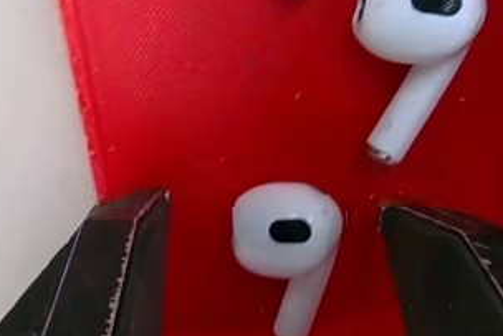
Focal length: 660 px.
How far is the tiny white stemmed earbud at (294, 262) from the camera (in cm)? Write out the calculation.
Physical size ≈ 1.6 cm
Edges: (234, 249), (329, 271)
Size in pixels = √((329 - 234)² + (271 - 249)²) = 98 px
Distance = focal length × physical size / size in pixels = 660 × 1.6 / 98 = 10.8 cm
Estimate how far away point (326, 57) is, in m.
0.101
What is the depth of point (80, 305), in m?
0.068
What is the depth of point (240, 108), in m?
0.103
